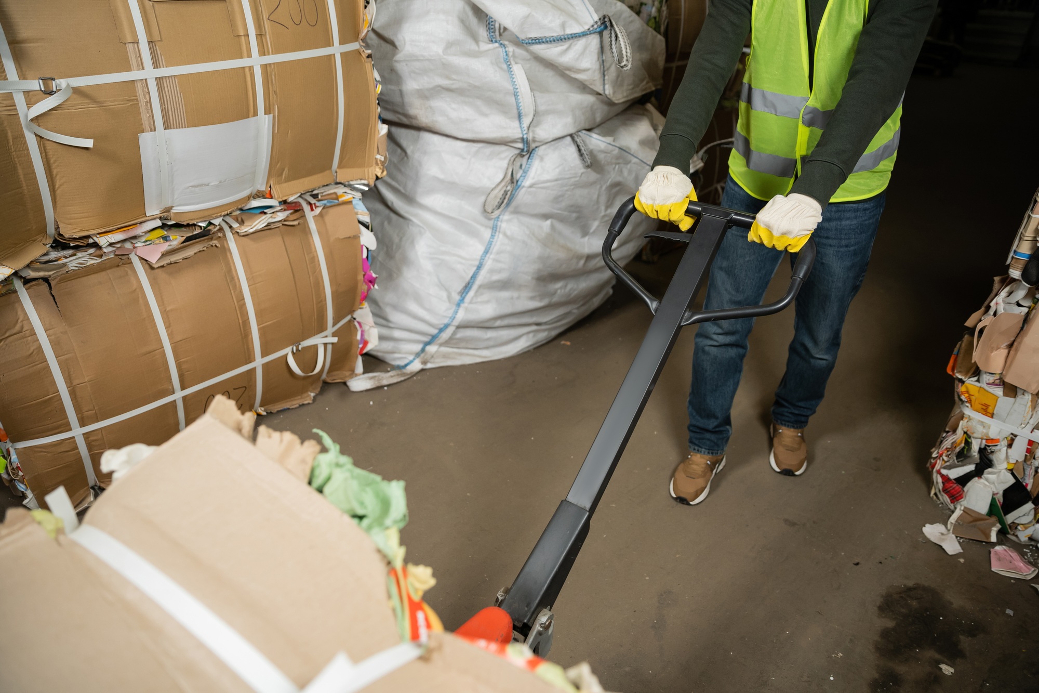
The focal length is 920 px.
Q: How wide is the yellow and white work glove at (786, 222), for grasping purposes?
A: 0.11 metres
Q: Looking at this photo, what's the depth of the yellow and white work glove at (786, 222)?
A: 1.61 metres
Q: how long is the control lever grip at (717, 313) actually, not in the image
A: 0.37 metres
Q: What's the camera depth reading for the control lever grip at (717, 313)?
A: 1.62 metres
